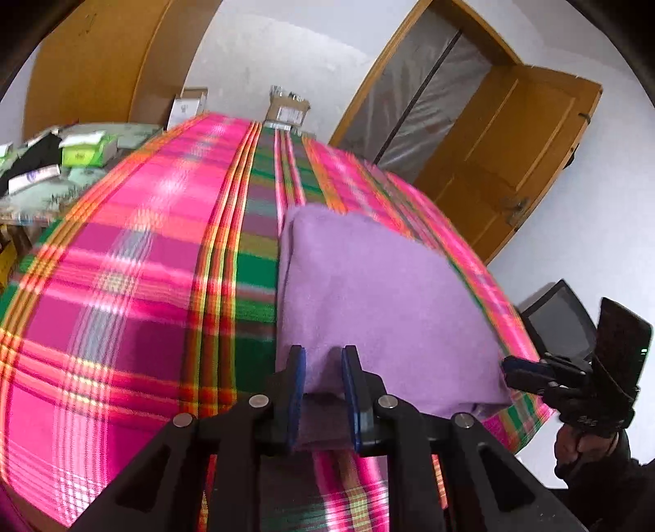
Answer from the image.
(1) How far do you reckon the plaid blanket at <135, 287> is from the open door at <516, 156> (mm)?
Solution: 1579 mm
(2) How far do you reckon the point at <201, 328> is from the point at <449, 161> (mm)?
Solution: 1897 mm
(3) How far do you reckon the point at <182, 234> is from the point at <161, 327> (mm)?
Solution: 87 mm
